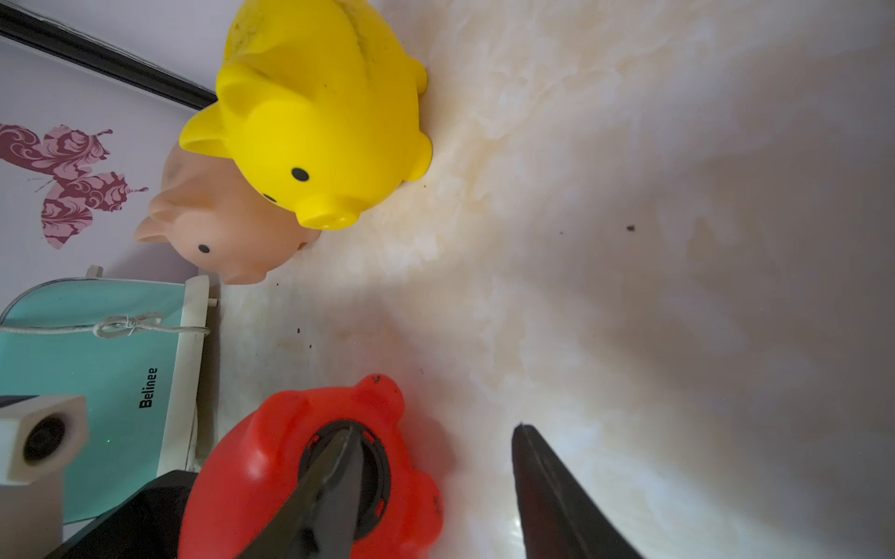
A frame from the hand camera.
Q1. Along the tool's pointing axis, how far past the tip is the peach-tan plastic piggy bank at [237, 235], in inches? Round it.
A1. 6 in ahead.

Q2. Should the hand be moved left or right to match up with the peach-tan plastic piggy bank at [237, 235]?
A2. Left, I think.

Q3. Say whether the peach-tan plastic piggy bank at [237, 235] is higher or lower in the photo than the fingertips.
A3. In the photo, the peach-tan plastic piggy bank at [237, 235] appears higher than the fingertips.

